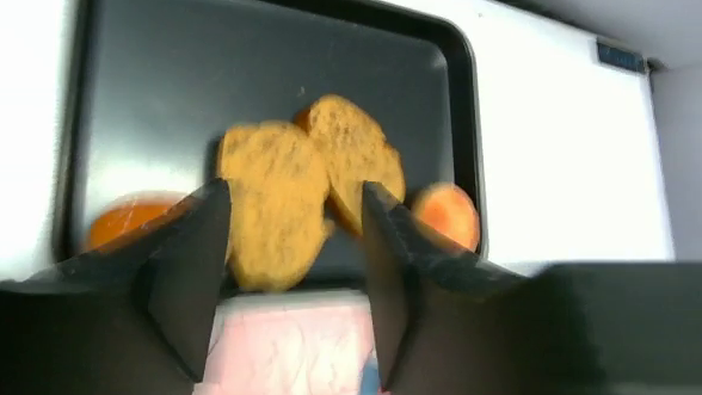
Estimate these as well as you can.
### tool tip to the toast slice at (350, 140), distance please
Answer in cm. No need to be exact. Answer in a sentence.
The gap is 22 centimetres.

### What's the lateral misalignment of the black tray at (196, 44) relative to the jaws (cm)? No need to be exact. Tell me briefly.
Roughly 8 centimetres to the left for the black tray.

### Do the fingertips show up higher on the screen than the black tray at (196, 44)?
No.

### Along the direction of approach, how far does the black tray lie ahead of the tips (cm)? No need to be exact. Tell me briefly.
Estimated 19 centimetres.

